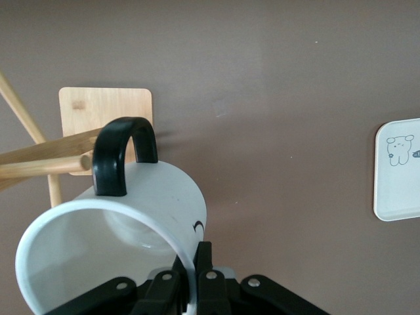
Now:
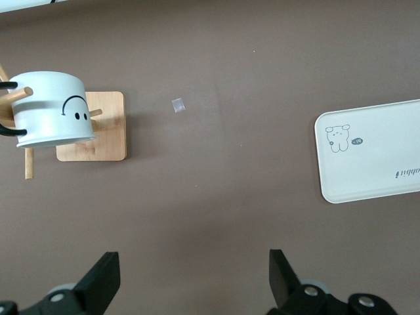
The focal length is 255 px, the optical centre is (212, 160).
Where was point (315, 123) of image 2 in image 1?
[377, 133]
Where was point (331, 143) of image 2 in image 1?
[391, 155]
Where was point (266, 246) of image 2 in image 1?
[309, 264]
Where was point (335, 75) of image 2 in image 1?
[407, 76]
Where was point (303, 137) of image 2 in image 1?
[361, 148]
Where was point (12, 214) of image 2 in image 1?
[15, 237]
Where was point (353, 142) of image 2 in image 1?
[414, 155]
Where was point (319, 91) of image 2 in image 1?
[385, 95]
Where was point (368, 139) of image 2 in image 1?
out of view
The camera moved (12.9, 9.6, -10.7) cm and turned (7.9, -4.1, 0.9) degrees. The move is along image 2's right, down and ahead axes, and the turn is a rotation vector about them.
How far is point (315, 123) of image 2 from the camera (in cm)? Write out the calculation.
In image 1: (377, 133)
Lens distortion: small
With the camera's turn undone = (377, 133) rotated by (-7.9, 4.1, -0.9) degrees = (403, 165)
Parallax in x = 403 - 315 = 88 px
Pixels from centre = 403 - 212 = 191 px
Depth = (focal length * move right - pixels from centre * move ahead) / parallax = (255 * 12.9 - 191 * (-10.7)) / 88 = (3289.5 - (-2043.7)) / 88 = 5333.2 / 88 = 60.6 cm
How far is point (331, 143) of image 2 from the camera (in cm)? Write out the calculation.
In image 1: (391, 155)
Lens distortion: small
With the camera's turn undone = (391, 155) rotated by (-7.9, 4.1, -0.9) degrees = (421, 188)
Parallax in x = 421 - 331 = 90 px
Pixels from centre = 421 - 212 = 209 px
Depth = (focal length * move right - pixels from centre * move ahead) / parallax = (255 * 12.9 - 209 * (-10.7)) / 90 = (3289.5 - (-2236.3)) / 90 = 5525.8 / 90 = 61.4 cm
